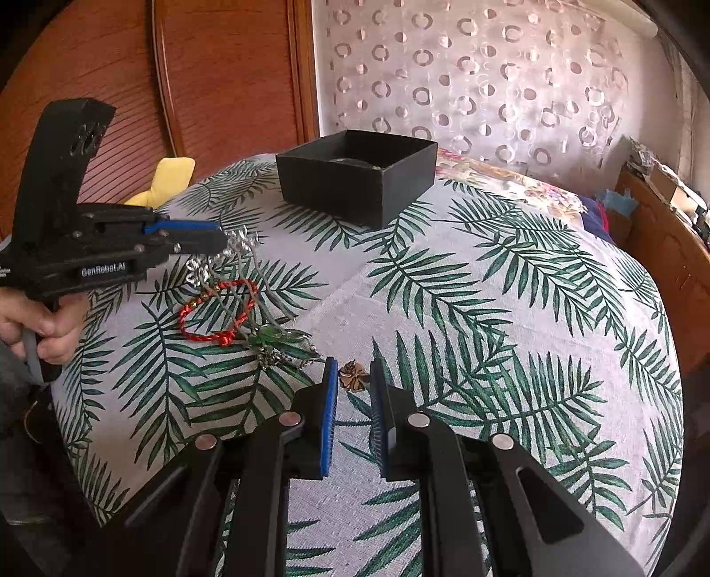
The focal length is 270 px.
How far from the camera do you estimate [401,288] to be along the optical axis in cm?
18.5

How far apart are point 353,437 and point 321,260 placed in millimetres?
135

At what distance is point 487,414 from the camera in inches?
4.75

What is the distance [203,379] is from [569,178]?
227.6 cm

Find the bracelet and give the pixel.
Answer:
[218, 311]

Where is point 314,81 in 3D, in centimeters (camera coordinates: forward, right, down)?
(173.0, -33.2, -182.0)

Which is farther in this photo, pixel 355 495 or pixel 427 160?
pixel 427 160

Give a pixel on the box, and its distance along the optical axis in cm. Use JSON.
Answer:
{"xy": [355, 178], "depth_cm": 20.9}

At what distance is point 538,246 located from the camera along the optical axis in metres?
0.216

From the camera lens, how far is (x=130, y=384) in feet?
0.445

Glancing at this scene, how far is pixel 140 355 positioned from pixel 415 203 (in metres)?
0.288

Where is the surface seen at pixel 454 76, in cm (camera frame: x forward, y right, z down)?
(133.1, 69.9, -155.1)

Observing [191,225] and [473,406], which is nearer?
[473,406]

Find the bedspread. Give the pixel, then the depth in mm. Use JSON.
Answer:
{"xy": [488, 311], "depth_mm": 167}

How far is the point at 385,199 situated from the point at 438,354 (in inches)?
5.25

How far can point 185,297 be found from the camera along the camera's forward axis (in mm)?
191

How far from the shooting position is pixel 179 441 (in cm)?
11.4

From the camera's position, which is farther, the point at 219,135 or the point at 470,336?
the point at 219,135

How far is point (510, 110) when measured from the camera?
131.7 centimetres

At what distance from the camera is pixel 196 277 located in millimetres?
204
